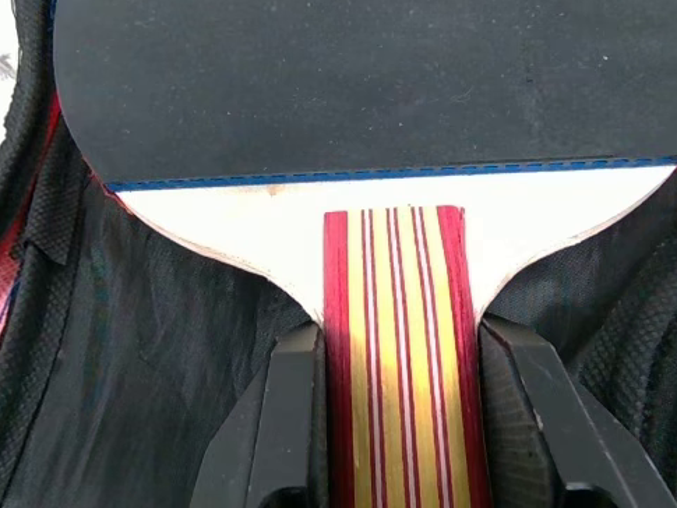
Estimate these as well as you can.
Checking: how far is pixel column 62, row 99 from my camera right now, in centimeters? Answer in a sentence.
Its depth is about 11.5cm.
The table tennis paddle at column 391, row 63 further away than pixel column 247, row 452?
Yep
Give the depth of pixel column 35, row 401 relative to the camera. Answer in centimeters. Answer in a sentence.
The depth is 11.3cm.
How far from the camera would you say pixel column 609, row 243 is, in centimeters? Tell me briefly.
About 10.6cm.
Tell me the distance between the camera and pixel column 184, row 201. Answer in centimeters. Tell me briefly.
About 10.6cm from the camera.
